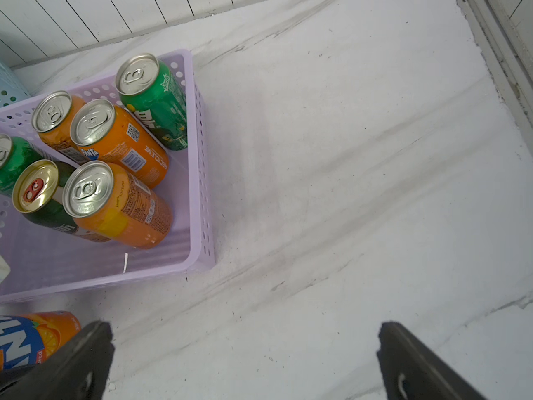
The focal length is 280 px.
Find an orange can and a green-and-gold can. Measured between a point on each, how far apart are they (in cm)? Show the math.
Orange can: at (111, 136), depth ≈ 28.7 cm
Green-and-gold can: at (152, 93), depth ≈ 30.0 cm
Difference in the image plane ≈ 5.9 cm
Depth difference = 30.0 − 28.7 = 1.3 cm
Distance = √(difference in the image plane² + depth difference²) = √(5.9² + 1.3²) = 6.0 cm
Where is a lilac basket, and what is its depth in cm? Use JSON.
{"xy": [55, 262], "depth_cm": 37.7}
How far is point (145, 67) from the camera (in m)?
0.309
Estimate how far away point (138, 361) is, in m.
0.304
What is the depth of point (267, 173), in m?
0.351
